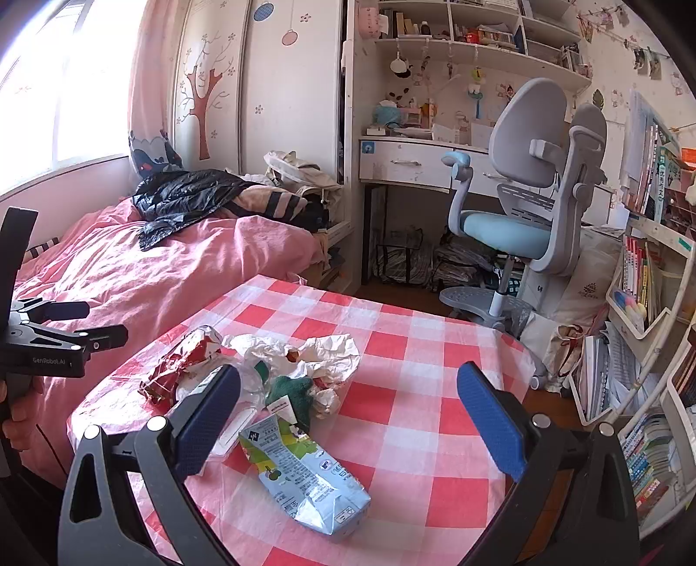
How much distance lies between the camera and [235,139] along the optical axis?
119.7cm

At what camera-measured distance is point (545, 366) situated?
0.757 m

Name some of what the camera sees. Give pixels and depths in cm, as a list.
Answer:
- blue wrapper (305, 475): 18.1 cm
- grey-blue chair (528, 138): 46.8 cm
- desk (405, 166): 105.5 cm
- red bag (174, 370): 25.0 cm

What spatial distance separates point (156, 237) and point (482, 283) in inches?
59.75

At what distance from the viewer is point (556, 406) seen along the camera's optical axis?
2.242ft

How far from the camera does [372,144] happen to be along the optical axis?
1061 millimetres

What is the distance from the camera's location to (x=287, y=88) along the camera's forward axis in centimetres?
101.2

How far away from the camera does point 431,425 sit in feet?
0.856

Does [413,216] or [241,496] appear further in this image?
[413,216]

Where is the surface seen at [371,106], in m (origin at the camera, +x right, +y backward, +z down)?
(0.123, -1.124, -0.948)

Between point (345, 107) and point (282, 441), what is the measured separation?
3.861ft

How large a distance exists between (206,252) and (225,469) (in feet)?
1.606

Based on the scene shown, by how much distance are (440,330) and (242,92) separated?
152.0 cm

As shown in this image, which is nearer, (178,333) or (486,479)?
(486,479)

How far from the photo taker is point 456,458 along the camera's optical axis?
0.716 ft

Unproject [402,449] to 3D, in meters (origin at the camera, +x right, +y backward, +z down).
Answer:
(0.056, -0.237, 0.160)

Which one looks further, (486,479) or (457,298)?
(457,298)

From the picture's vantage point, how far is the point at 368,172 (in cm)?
112.4
